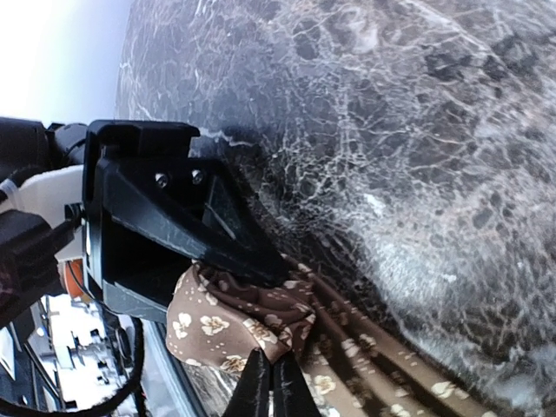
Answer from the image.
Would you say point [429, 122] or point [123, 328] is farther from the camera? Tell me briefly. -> Point [123, 328], by depth.
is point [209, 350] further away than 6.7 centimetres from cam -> Yes
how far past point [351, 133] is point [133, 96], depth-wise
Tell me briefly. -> It's 28.0 centimetres farther away.
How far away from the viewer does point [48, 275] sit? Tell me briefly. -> Maybe 9.9 centimetres.
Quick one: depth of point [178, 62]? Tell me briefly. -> I'd estimate 21.3 centimetres.
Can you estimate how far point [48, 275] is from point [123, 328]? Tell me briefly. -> ~73.7 centimetres
